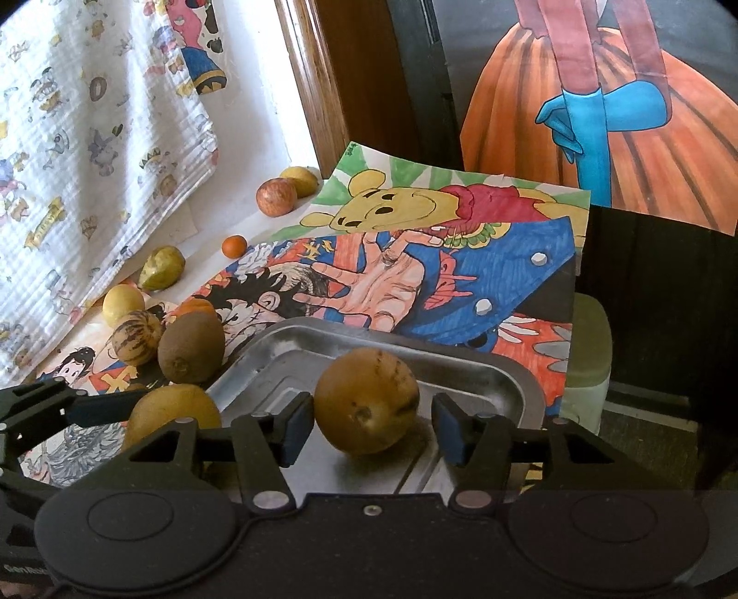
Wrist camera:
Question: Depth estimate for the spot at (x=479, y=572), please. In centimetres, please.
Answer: 3.8 centimetres

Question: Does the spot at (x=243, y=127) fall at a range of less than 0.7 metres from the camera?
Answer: yes

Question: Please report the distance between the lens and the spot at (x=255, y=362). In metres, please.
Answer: 0.237 metres

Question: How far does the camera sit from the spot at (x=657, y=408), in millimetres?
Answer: 674 millimetres

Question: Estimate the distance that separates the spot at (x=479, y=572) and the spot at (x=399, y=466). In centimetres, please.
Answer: 12.1 centimetres

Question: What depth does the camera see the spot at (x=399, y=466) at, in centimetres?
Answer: 15.4 centimetres

